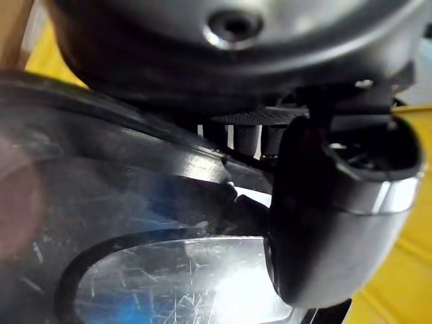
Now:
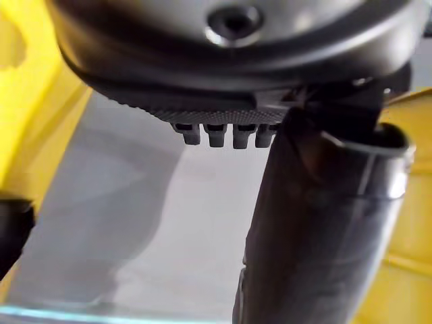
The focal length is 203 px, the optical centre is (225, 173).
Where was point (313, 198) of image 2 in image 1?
on the gripper
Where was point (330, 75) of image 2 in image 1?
on the gripper
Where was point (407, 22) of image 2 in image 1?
on the gripper
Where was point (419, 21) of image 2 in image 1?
on the gripper
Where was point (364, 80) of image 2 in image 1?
on the gripper
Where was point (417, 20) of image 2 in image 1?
on the gripper
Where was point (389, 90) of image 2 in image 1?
on the gripper
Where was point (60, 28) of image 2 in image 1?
on the gripper
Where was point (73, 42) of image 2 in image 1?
on the gripper
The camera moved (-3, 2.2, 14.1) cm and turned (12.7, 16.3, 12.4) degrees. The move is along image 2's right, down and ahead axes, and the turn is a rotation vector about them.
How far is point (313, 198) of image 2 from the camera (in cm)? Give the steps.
Match in image 1: it moves with the camera, so can't triangulate
Depth ≈ 4.8 cm
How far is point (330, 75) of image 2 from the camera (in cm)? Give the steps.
Match in image 1: it moves with the camera, so can't triangulate
Depth ≈ 5.2 cm
